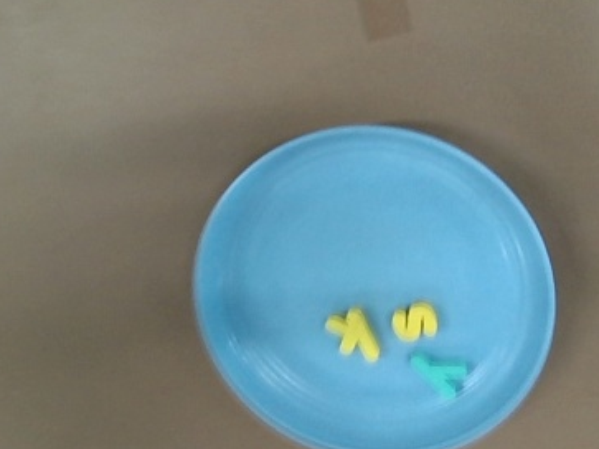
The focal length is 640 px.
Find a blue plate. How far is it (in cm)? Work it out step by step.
Position in the image: (319, 235)
Opposite edges: (193, 293), (555, 293)
Apparent size = 555 - 193 = 362 px
Physical size ≈ 19.7 cm
Distance from the camera = focal length · physical size / apparent size = 640 · 19.7 / 362 = 34.8 cm
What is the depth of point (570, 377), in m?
0.362
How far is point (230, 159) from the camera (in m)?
0.361
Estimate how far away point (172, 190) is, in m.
0.376
